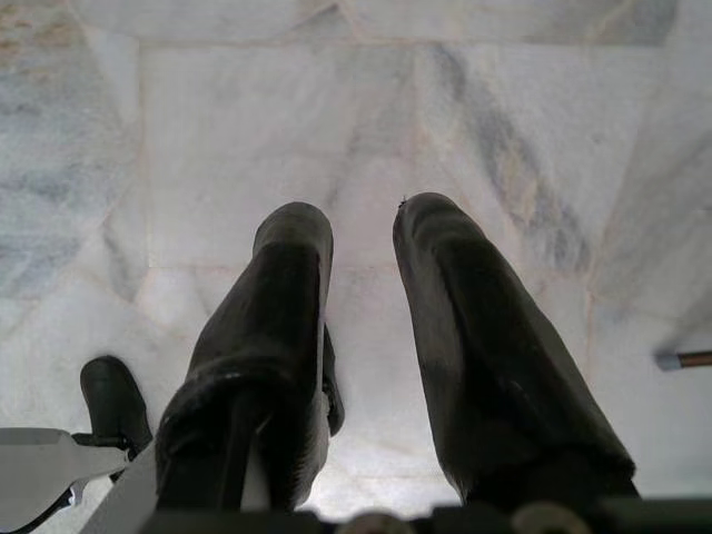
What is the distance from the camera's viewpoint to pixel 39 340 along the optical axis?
2.000ft

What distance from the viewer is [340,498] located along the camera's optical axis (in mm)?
623

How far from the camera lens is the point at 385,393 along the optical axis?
616mm

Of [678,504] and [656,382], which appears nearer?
[678,504]

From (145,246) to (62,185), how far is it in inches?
5.54

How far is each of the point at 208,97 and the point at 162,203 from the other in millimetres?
158

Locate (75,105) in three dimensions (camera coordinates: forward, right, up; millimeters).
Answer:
(603, -382, 213)

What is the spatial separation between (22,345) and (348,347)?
17.78 inches

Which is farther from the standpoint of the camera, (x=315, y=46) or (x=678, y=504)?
(x=315, y=46)

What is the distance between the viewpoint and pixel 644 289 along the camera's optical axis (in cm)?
62.6

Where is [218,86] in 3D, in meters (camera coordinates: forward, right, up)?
(0.604, -0.185, 0.239)

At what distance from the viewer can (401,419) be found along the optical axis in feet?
2.026

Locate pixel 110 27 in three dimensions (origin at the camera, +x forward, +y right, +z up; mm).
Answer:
(599, -332, 319)

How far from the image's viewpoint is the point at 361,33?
23.84 inches

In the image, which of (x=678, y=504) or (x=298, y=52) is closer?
(x=678, y=504)

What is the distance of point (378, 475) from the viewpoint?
621 millimetres

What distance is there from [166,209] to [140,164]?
72 millimetres

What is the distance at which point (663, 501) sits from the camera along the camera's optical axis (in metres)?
0.061

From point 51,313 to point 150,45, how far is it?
0.393 meters

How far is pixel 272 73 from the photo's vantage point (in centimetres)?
60.4

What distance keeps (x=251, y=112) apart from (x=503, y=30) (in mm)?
369
